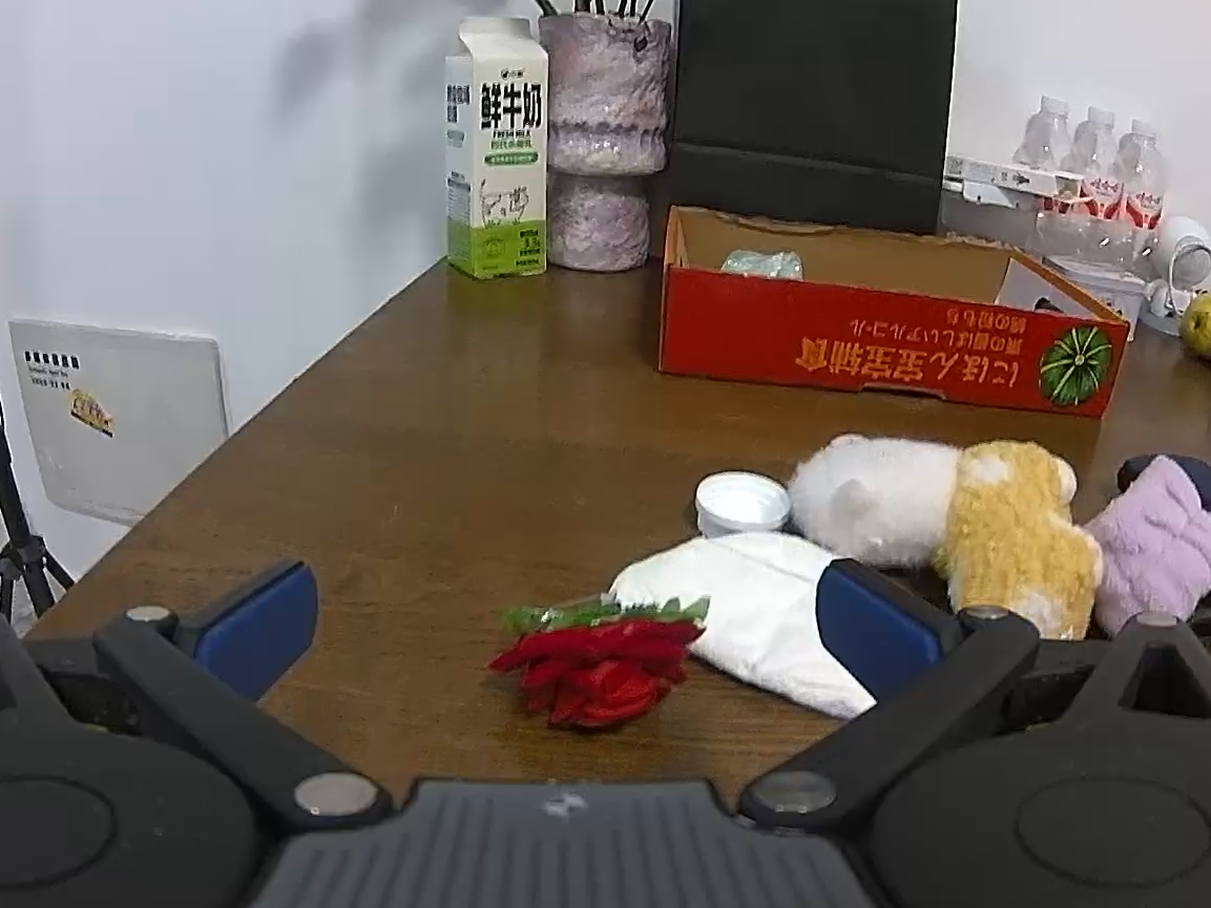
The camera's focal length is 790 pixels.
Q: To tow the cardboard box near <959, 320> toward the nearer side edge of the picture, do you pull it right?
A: yes
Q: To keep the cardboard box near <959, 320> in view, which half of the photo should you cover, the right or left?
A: left
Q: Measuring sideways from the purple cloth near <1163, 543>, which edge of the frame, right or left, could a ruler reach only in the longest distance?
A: left
